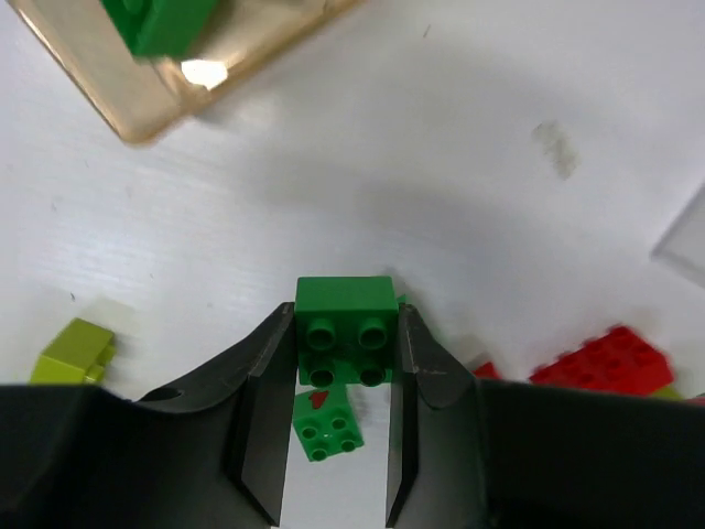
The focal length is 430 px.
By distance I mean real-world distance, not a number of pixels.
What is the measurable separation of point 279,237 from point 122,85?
3.60 inches

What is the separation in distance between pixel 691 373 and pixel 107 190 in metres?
0.341

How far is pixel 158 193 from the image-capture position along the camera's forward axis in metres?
0.190

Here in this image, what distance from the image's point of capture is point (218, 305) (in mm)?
213

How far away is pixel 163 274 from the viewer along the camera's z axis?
20.4 centimetres

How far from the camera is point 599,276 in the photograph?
23.1 centimetres

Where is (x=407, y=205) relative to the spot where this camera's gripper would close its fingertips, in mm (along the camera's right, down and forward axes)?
(32, -46, 55)

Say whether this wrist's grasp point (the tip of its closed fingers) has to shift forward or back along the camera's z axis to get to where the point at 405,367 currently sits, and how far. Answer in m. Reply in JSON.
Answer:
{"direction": "back", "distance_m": 0.060}

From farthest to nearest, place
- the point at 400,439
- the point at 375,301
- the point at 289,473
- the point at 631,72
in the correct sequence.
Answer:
1. the point at 631,72
2. the point at 375,301
3. the point at 289,473
4. the point at 400,439

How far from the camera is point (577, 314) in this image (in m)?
0.239

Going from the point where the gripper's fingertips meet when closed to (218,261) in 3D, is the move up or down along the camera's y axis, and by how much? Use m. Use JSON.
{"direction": "up", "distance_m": 0.020}

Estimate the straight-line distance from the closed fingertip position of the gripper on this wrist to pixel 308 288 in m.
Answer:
0.015

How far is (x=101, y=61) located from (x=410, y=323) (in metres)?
0.118

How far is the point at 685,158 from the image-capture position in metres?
0.211

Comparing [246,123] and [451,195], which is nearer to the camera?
[246,123]

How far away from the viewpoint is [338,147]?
19.1cm

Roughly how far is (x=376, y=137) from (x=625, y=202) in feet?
0.433

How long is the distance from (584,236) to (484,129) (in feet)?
0.263

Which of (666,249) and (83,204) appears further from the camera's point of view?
(666,249)

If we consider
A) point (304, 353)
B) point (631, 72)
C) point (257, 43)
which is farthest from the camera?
point (631, 72)

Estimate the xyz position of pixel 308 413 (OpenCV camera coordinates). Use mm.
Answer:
(-10, 35, 104)

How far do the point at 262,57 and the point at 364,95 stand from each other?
1.73 inches

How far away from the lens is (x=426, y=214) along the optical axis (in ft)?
0.681

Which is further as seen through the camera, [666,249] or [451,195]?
[666,249]

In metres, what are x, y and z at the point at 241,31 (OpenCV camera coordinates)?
(-0.044, -0.094, 0.169)

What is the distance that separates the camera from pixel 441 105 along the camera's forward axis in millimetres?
189

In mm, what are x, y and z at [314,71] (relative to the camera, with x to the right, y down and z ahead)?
(-16, -82, 178)
